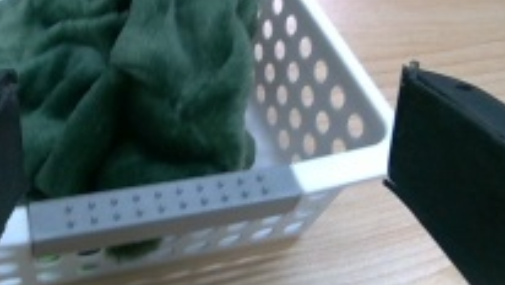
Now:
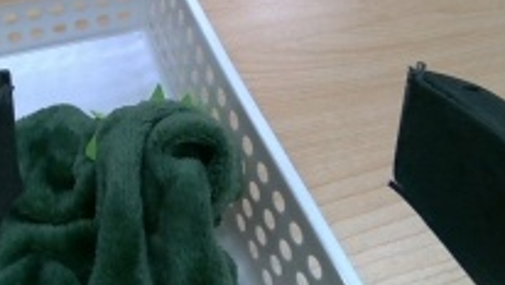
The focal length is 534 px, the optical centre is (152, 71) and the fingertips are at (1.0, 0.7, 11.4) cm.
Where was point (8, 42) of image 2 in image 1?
out of view
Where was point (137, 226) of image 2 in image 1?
out of view
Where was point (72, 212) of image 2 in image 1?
[104, 6]
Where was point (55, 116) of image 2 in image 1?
out of view
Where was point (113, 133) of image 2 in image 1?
out of view
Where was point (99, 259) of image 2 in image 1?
[134, 7]
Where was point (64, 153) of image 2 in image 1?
out of view
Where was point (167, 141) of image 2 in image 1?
out of view
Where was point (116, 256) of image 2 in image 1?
[150, 3]
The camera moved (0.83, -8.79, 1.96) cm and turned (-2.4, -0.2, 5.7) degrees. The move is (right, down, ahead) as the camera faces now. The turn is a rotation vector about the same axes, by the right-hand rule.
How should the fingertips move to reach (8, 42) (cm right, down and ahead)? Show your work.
Match in image 1: out of view, so can't triangulate
Depth by eye: about 32.9 cm
Right of the camera = (x - centre x) * depth / focal length = (8 - 152) * 32.9 / 534 = -8.9 cm
Down from the camera = (y - centre y) * depth / focal length = (42 - 71) * 32.9 / 534 = -1.8 cm
Offset = (right, down, depth) - fingertips = (-8.9, -1.8, 32.9) - (1.0, 0.7, 11.4) = (-9.9, -2.5, 21.5) cm
Would closing now pinch that exact spot? no
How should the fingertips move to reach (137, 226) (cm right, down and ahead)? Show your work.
Match in image 1: out of view, so can't triangulate
Depth by eye: about 17.1 cm
Right of the camera = (x - centre x) * depth / focal length = (137 - 152) * 17.1 / 534 = -0.5 cm
Down from the camera = (y - centre y) * depth / focal length = (226 - 71) * 17.1 / 534 = 5.0 cm
Offset = (right, down, depth) - fingertips = (-0.5, 5.0, 17.1) - (1.0, 0.7, 11.4) = (-1.5, 4.3, 5.7) cm
Would closing now pinch that exact spot? no
